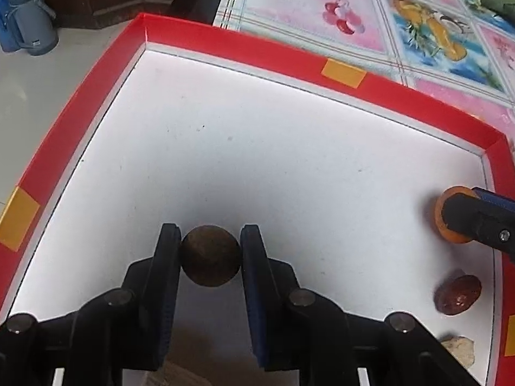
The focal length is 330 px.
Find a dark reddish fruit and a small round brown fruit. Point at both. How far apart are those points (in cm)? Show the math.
Dark reddish fruit: at (456, 296), depth: about 11.8 cm
Small round brown fruit: at (208, 251), depth: about 10.9 cm
Gap across the image: about 12.5 cm
Depth gap = 11.8 - 10.9 = 0.9 cm
Straight-line distance = sqrt(gap across the image^2 + depth gap^2) = sqrt(12.5^2 + 0.9^2) = 12.5 cm
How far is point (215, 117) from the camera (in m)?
0.180
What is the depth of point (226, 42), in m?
0.188
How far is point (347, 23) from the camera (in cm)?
26.1
